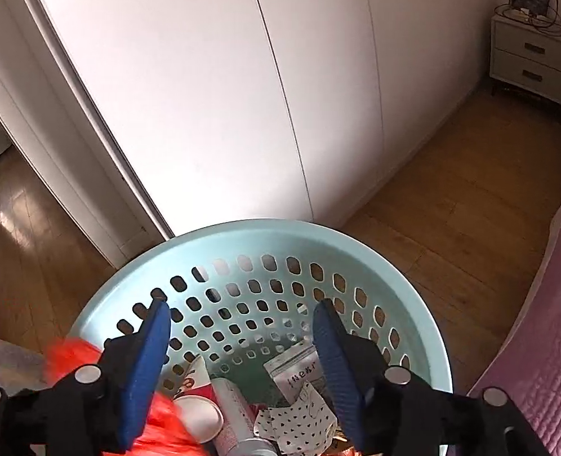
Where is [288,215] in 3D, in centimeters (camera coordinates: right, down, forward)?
(1.9, -3.3, 87.7)

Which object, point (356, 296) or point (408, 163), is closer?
point (356, 296)

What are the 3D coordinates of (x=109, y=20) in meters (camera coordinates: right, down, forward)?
(-0.233, -0.294, 0.384)

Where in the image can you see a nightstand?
(532, 56)

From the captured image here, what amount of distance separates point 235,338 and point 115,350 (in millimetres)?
257

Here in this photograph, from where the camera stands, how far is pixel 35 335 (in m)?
1.147

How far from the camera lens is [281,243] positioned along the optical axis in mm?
267

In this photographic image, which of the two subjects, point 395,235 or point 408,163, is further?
point 408,163

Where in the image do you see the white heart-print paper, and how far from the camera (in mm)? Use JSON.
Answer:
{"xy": [295, 423], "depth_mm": 243}

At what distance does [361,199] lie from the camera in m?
1.117

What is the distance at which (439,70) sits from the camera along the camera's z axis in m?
1.123

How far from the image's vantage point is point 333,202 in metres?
1.005

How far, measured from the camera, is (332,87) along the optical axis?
77.9cm

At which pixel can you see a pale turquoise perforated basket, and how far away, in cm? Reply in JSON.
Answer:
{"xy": [256, 240], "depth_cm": 27.2}

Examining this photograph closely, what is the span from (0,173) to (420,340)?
138.53 inches

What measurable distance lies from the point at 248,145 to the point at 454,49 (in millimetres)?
1057

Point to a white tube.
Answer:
(245,438)

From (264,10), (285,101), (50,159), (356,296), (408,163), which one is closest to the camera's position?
(356,296)

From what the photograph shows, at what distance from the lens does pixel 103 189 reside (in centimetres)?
108.3

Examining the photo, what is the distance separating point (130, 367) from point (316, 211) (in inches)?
35.54

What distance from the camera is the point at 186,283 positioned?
278mm
